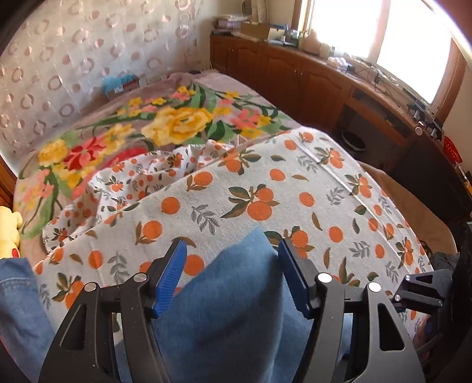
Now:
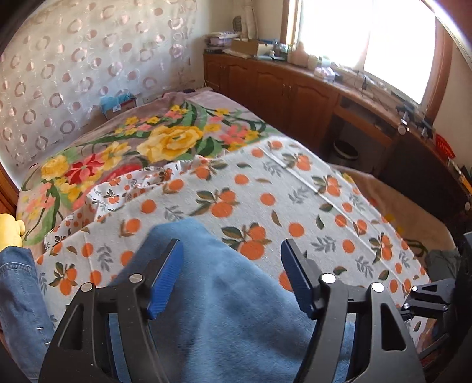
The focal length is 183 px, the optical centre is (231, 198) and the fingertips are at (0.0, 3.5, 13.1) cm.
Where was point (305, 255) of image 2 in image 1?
[345, 261]
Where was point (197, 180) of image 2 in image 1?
[228, 174]
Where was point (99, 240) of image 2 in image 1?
[110, 247]
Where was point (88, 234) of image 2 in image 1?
[95, 240]
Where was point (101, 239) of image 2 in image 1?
[112, 246]
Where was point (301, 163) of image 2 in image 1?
[333, 159]
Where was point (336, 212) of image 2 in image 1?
[369, 215]
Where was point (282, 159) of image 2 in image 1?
[315, 154]
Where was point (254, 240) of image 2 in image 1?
[297, 247]
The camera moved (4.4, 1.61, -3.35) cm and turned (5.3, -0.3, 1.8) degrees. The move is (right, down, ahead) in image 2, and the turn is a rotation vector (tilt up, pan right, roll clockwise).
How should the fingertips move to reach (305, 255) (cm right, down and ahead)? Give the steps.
Match in image 1: (345, 261)
Lens distortion: too large to triangulate
Estimated depth ≈ 19.3 cm
Right of the camera ≈ 8.6 cm
Down from the camera ≈ 6.6 cm
From the fingertips = (right, down, depth) − fingertips = (8.6, 6.6, 19.3) − (0.0, 3.5, 13.1) = (8.6, 3.1, 6.2) cm
Between the fingers? no
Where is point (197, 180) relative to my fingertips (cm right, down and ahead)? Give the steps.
Match in image 1: (228, 174)
Lens distortion: small
Without the rotation = (228, 174) rotated by (-5.3, 0.3, -1.8) degrees = (228, 191)
Disparity in x = 228 − 197 = 31 px
Pixels from centre = 228 − 231 = -3 px
Depth = (focal length × move right − pixels from centre × move ahead) / disparity = (183 × 4.4 − (-3) × (-3.35)) / 31 = (805.2 − 10.05) / 31 = 795.15 / 31 = 25.6 cm
Right of the camera ≈ -4.9 cm
Down from the camera ≈ -2.6 cm
From the fingertips = (right, down, depth) − fingertips = (-4.9, -2.6, 25.6) − (0.0, 3.5, 13.1) = (-4.9, -6.1, 12.5) cm
Between the fingers? no
